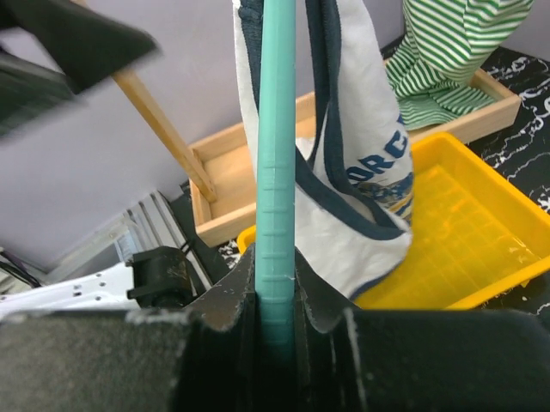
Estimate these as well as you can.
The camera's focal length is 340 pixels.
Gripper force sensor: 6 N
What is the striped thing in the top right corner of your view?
It's a green and white striped piece of fabric.

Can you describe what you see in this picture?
A teal bar-like object runs up the middle of the view from my dark gripper, with a white and navy cloth bag hanging behind it, a yellow bin, a light wooden tray, a green striped cloth and part of a white robot arm around it.

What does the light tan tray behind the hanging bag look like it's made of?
It looks like it's made of wood.

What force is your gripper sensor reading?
My gripper force sensor reads 6 N.

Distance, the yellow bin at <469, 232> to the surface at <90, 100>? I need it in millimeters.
642 mm

